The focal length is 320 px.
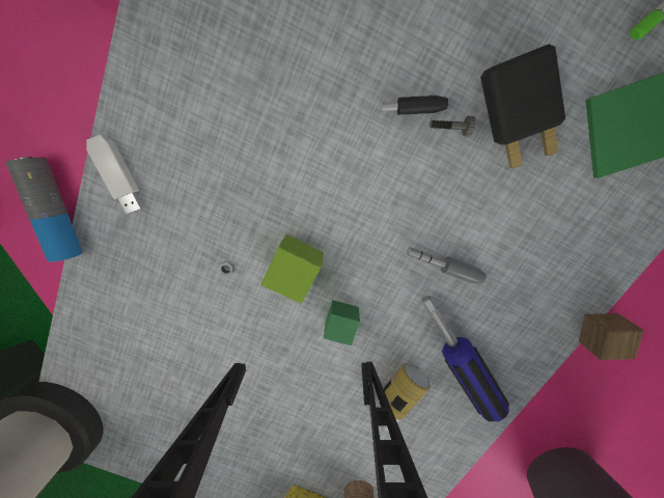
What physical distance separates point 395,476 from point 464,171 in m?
0.290

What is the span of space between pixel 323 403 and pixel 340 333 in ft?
0.296

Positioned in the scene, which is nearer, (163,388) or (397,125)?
(397,125)

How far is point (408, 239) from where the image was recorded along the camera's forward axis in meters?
0.233

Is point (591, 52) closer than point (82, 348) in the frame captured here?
Yes

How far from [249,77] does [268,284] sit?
134 millimetres

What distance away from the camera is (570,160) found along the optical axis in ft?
0.695

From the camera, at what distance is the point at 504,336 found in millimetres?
256

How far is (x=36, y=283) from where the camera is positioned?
25.5 cm

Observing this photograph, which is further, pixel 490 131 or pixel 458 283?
pixel 458 283

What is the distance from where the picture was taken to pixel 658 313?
246mm

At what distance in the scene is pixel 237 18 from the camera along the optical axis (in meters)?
0.192

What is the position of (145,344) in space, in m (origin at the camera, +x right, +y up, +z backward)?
(-0.158, -0.081, -0.270)

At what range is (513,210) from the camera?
0.734ft

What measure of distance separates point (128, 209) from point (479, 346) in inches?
11.33

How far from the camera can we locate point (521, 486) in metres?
0.309

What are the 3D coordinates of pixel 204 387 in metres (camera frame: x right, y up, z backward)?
(-0.113, -0.123, -0.282)
